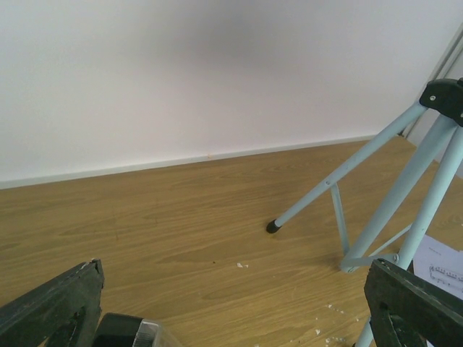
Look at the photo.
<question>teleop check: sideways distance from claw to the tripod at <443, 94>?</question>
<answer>Should be 19.5 cm to the right.</answer>
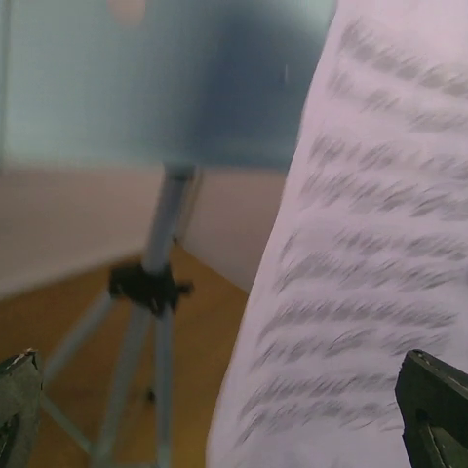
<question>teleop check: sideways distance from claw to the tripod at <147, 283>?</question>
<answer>Should be 5.5 cm to the left.</answer>
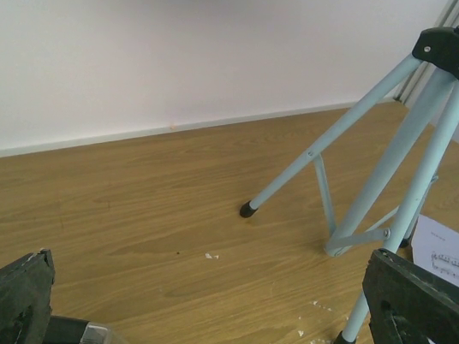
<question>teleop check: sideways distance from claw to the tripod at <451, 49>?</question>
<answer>Should be 19.0 cm to the right.</answer>
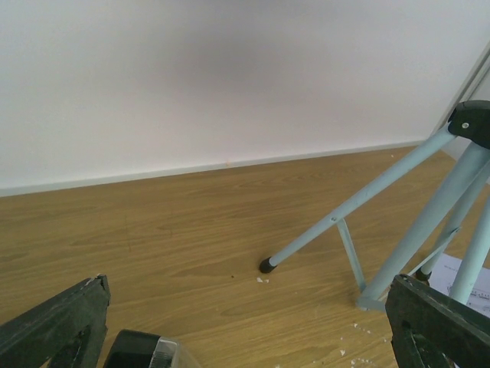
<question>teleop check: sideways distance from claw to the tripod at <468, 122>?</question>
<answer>Should be 18.0 cm to the right.</answer>
